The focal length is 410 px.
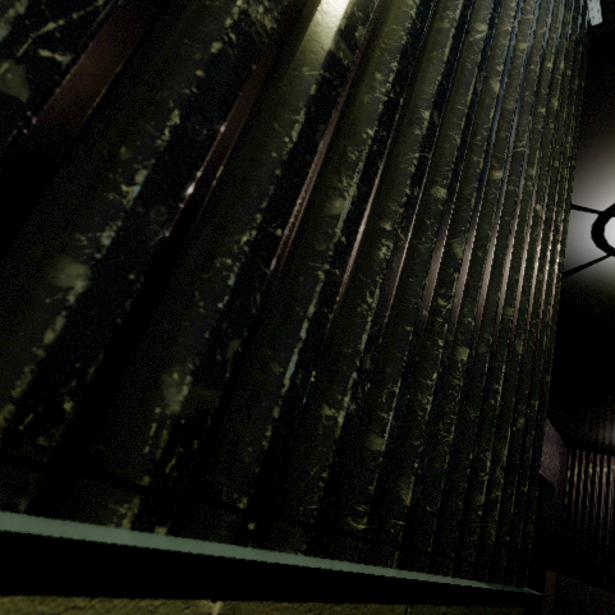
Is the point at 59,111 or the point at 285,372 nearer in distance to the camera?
the point at 59,111

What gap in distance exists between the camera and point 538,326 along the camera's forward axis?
1.81 m

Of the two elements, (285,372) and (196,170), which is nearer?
(196,170)

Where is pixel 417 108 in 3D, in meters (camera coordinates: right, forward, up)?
(0.26, 0.98, 0.47)

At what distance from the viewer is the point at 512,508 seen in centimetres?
151

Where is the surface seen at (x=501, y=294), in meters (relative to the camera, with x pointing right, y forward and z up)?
(0.67, 1.44, 0.04)

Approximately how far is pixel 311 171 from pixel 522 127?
1.34m

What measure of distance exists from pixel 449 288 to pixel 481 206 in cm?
36

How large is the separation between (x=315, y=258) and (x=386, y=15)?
0.58m

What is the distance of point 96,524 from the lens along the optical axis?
42 cm

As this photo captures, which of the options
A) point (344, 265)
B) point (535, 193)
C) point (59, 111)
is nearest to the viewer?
point (59, 111)

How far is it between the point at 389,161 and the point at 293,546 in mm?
756

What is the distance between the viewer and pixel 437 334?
1052 mm

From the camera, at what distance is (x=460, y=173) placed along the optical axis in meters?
1.17

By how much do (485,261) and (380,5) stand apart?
774 mm

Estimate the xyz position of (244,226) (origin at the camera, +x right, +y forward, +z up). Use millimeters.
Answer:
(-90, 581, 114)

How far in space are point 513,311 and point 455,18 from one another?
957 mm

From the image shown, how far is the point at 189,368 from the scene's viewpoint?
0.51 metres

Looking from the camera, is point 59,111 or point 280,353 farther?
point 280,353

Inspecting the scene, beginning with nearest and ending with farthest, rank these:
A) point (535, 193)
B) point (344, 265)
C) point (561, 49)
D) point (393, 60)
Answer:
point (344, 265) → point (393, 60) → point (535, 193) → point (561, 49)

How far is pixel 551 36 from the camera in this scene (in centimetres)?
202

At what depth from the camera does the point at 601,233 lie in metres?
4.39

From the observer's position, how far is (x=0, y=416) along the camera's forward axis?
1.18 ft
